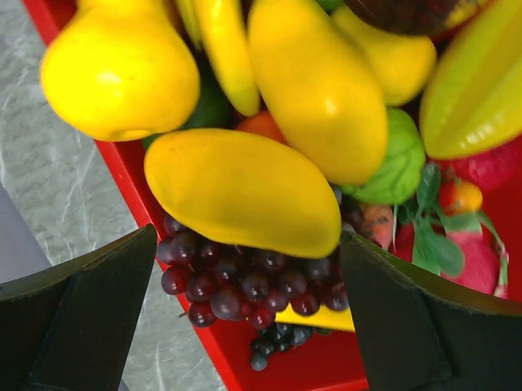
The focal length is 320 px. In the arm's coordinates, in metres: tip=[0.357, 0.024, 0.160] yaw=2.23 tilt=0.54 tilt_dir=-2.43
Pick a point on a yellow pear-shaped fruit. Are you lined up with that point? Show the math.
Yellow pear-shaped fruit: pixel (120, 76)
Going straight down, the gripper lands at: (249, 224)
Error right in the picture ≈ -0.059 m
Error up in the picture ≈ 0.070 m
Picture right, in the arm's axes = (cos(yaw), sin(yaw)) = (cos(2.23), sin(2.23)) = (-0.612, 0.790)
Picture up, in the arm's axes = (-sin(yaw), cos(yaw)) = (-0.790, -0.612)
Move = error right × picture right + error up × picture up = -0.059 × (-0.612, 0.790) + 0.070 × (-0.790, -0.612) = (-0.019, -0.089) m
Target = tip + move = (0.357, 0.024) + (-0.019, -0.089) = (0.338, -0.065) m
Distance to move = √((-0.019)² + (-0.089)²) = 0.091 m
Lined up (within 0.02 m)? 0.091 ≥ 0.02, so no
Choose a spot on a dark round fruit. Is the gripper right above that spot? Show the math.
Dark round fruit: pixel (176, 276)
Going straight down, the gripper lands at: (249, 224)
Error right in the picture ≈ -0.052 m
Error up in the picture ≈ -0.056 m
Picture right, in the arm's axes = (cos(yaw), sin(yaw)) = (cos(2.23), sin(2.23)) = (-0.612, 0.790)
Picture up, in the arm's axes = (-sin(yaw), cos(yaw)) = (-0.790, -0.612)
Move = error right × picture right + error up × picture up = -0.052 × (-0.612, 0.790) + (-0.056) × (-0.790, -0.612) = (0.076, -0.007) m
Target = tip + move = (0.357, 0.024) + (0.076, -0.007) = (0.433, 0.017) m
Distance to move = √(0.076² + (-0.007)²) = 0.076 m
Lined up (within 0.02 m)? 0.076 ≥ 0.02, so no
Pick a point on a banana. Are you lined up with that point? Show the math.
Banana: pixel (220, 16)
Going straight down, the gripper lands at: (249, 224)
Error right in the picture ≈ -0.021 m
Error up in the picture ≈ 0.104 m
Picture right, in the arm's axes = (cos(yaw), sin(yaw)) = (cos(2.23), sin(2.23)) = (-0.612, 0.790)
Picture up, in the arm's axes = (-sin(yaw), cos(yaw)) = (-0.790, -0.612)
Move = error right × picture right + error up × picture up = -0.021 × (-0.612, 0.790) + 0.104 × (-0.790, -0.612) = (-0.069, -0.080) m
Target = tip + move = (0.357, 0.024) + (-0.069, -0.080) = (0.288, -0.056) m
Distance to move = √((-0.069)² + (-0.080)²) = 0.106 m
Lined up (within 0.02 m)? 0.106 ≥ 0.02, so no
